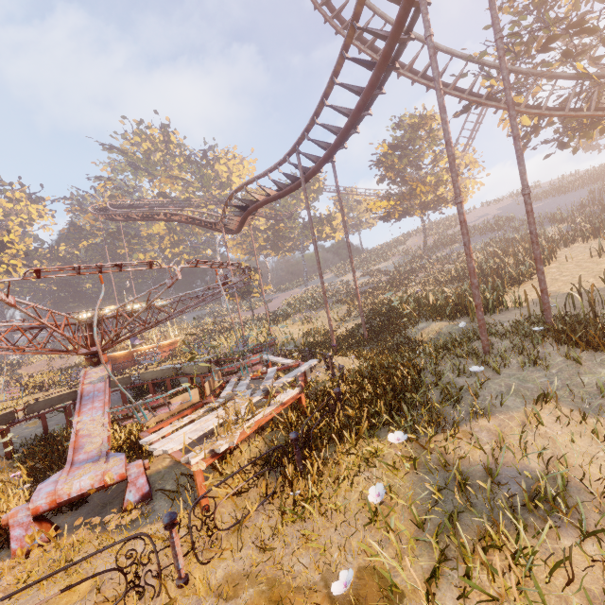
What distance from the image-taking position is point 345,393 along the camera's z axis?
24.7 feet

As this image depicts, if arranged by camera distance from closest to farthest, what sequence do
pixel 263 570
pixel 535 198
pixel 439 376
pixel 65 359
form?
pixel 263 570
pixel 439 376
pixel 65 359
pixel 535 198

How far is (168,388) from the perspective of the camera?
12.1 meters

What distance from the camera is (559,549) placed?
2.77 metres

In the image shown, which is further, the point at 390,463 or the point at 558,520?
the point at 390,463

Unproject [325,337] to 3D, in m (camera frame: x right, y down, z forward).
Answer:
(1.61, 2.47, 21.05)

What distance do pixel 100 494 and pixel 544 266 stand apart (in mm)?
24212

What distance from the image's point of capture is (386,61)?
1002 centimetres

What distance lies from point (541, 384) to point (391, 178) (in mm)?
33880

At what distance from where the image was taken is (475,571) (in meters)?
2.71

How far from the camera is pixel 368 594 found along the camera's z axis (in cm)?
284

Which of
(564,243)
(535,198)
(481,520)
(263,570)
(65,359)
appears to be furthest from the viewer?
(535,198)

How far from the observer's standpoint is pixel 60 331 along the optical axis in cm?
652

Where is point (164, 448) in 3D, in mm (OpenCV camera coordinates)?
(-2357, 2503, 5184)

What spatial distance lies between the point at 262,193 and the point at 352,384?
206ft

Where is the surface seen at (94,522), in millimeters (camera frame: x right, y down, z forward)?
(-3243, 3420, 4707)

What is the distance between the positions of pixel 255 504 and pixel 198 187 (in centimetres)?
6218

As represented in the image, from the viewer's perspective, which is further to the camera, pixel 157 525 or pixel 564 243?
pixel 564 243

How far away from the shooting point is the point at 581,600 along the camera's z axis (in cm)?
233

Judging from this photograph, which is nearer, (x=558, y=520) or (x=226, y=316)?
(x=558, y=520)

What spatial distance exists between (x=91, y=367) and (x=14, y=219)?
7405 centimetres

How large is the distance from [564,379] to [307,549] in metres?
5.19

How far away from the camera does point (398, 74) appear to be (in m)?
16.3
